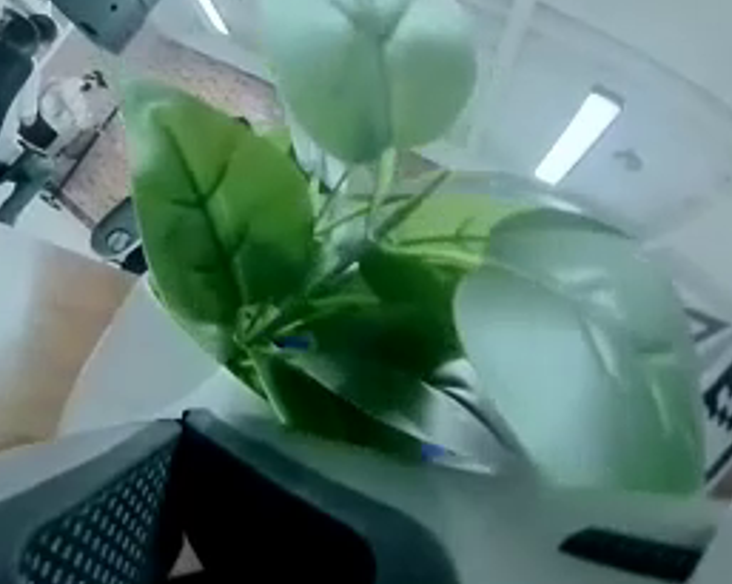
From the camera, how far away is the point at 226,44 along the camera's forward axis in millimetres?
3892

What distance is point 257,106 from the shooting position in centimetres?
398.4

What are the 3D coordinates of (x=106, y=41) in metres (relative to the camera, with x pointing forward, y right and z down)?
(0.501, -0.368, -0.386)

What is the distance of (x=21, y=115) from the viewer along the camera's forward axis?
4.797 ft

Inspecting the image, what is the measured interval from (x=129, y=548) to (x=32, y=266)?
0.302 m

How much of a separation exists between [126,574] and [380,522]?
0.055 meters

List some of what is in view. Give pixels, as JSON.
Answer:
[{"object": "white flower pot", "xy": [112, 360]}]

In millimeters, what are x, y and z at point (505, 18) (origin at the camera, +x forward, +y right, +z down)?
(2524, 984, -1609)

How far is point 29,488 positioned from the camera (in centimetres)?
5.8

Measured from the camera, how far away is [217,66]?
3.880 m

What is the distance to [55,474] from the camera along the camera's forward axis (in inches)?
2.52

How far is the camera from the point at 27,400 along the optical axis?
0.507 feet

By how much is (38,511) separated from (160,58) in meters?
4.805

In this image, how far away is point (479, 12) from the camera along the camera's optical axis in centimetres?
256.8
